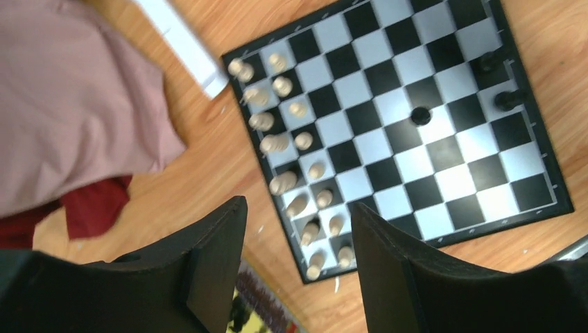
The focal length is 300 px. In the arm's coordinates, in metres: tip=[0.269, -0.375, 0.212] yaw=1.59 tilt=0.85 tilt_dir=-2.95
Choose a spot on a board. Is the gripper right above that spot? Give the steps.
Board: pixel (458, 177)
Spot straight below the gripper: (332, 181)
Error right in the image ≈ 0.127 m
Error up in the image ≈ 0.008 m
Image right, in the arm's axes = (cos(yaw), sin(yaw)) = (cos(1.59), sin(1.59)) = (-0.019, 1.000)
Image up, in the arm's axes = (-sin(yaw), cos(yaw)) = (-1.000, -0.019)
Move = error right · image right + error up · image up = 0.127 · (-0.019, 1.000) + 0.008 · (-1.000, -0.019) = (-0.010, 0.127) m
Target = tip + move = (0.269, -0.375) + (-0.010, 0.127) = (0.259, -0.248) m
Length of the move = √((-0.010)² + 0.127²) = 0.127 m
Lined up (within 0.02 m)? 0.127 ≥ 0.02, so no
